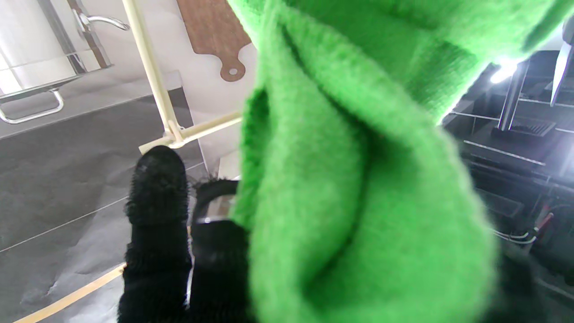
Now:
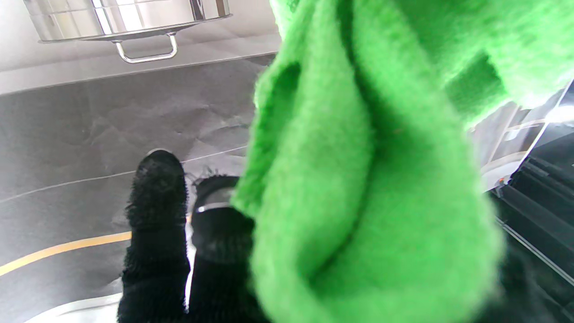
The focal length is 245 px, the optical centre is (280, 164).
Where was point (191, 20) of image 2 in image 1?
[73, 75]
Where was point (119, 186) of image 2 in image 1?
[23, 256]
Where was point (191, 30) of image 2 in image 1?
[75, 83]
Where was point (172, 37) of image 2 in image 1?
[56, 92]
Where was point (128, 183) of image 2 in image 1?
[34, 250]
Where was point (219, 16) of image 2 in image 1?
[101, 67]
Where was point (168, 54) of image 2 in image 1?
[55, 108]
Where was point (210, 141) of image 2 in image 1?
[119, 184]
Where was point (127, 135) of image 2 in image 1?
[22, 197]
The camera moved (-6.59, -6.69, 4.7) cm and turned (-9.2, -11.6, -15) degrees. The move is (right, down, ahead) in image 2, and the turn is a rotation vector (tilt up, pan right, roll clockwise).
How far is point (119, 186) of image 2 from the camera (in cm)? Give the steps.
Match in image 1: (23, 256)
Lens distortion: too large to triangulate
Depth ≈ 48.4 cm
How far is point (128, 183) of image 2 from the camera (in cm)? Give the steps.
Match in image 1: (34, 250)
Lens distortion: small
Corrected for the turn = (34, 250) rotated by (9.2, 11.6, 15) degrees = (115, 150)
Disparity in y = 150 - 183 = -33 px
Pixels from centre = 150 - 164 = -14 px
Depth = (focal length · move down - pixels from centre · move ahead) / disparity = (245 · (-6.69) - (-14) · 4.7) / (-33) = (-1639.05 - (-65.8)) / (-33) = -1573.25 / (-33) = 47.7 cm
